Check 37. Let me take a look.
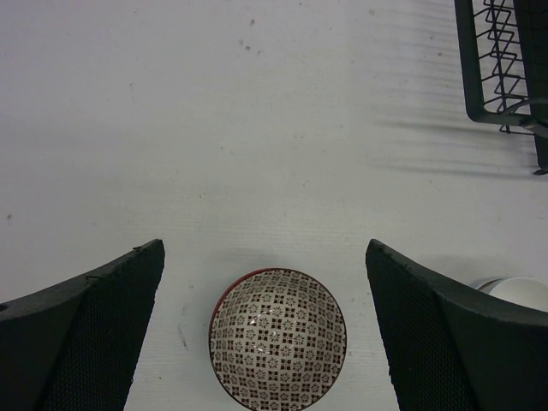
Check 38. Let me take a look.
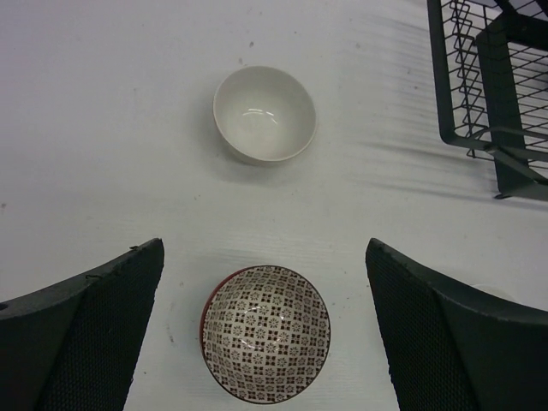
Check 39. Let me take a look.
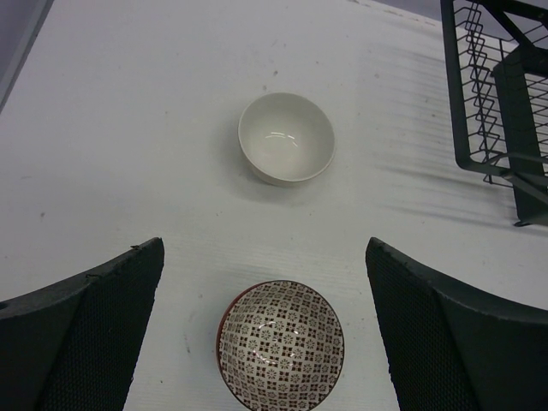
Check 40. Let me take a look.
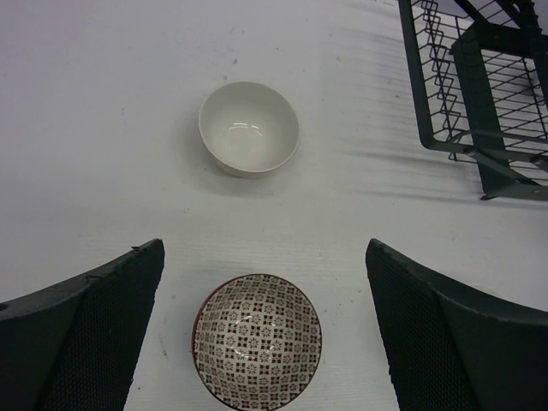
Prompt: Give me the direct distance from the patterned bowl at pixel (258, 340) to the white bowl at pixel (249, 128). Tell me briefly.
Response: My estimate is 26.0 cm.

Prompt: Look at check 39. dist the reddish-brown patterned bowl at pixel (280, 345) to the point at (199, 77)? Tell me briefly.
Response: About 35.6 cm, straight-line.

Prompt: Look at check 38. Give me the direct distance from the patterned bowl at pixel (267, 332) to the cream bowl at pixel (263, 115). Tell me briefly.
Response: Roughly 26.2 cm in a straight line.

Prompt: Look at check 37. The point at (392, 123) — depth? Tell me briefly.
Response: About 41.8 cm from the camera.

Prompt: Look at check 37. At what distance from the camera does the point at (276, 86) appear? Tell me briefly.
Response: It's roughly 40.1 cm from the lens.

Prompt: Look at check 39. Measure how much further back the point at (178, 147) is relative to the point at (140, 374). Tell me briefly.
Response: It's 8.3 cm deeper.

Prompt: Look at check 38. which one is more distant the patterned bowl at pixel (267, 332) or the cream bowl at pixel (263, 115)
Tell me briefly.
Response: The cream bowl, it's more distant.

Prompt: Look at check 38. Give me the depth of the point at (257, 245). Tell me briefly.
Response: Its depth is about 38.5 cm.

